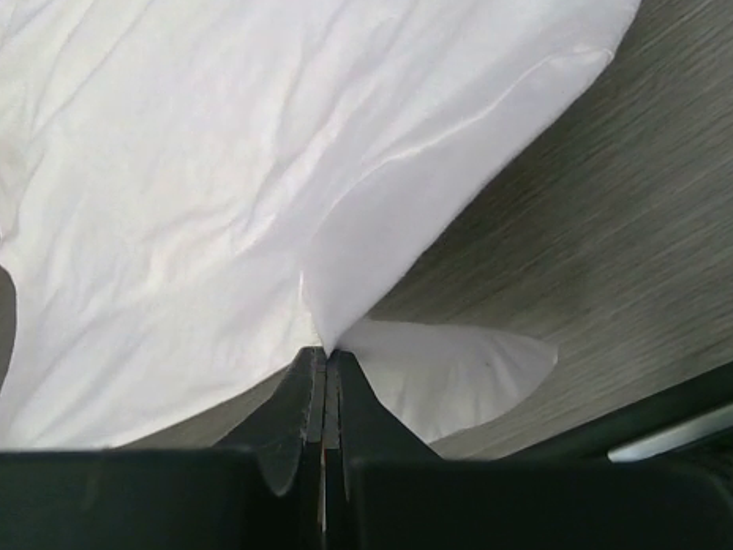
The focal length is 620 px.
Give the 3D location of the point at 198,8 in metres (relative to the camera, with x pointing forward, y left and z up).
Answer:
(0.465, 0.127, 0.200)

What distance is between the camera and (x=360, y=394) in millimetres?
113

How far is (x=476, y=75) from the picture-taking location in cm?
35.1

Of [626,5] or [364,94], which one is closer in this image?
[626,5]

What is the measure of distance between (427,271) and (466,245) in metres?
0.030

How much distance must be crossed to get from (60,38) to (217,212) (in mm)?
251

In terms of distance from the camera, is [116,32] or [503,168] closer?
[503,168]

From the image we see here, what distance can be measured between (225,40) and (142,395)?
0.291 m

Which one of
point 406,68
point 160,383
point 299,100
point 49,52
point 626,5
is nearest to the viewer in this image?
point 626,5

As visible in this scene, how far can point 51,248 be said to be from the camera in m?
0.574

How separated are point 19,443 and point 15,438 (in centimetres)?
1.3

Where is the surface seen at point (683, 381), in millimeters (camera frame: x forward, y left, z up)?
(311, -157, -53)

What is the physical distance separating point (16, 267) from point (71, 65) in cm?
20.8

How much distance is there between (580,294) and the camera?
1.096 ft

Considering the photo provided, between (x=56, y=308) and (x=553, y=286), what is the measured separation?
461 mm

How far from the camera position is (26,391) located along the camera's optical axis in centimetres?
60.5

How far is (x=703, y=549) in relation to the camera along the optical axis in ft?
0.106

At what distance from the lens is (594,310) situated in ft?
1.085

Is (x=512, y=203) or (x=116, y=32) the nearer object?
(x=512, y=203)

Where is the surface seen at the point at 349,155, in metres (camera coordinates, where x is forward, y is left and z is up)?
(0.397, 0.011, 0.076)

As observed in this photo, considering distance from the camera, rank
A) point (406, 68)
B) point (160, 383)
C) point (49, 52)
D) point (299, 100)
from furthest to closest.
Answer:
point (49, 52) > point (160, 383) > point (299, 100) > point (406, 68)

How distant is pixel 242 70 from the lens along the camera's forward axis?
446mm

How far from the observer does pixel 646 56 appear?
312mm
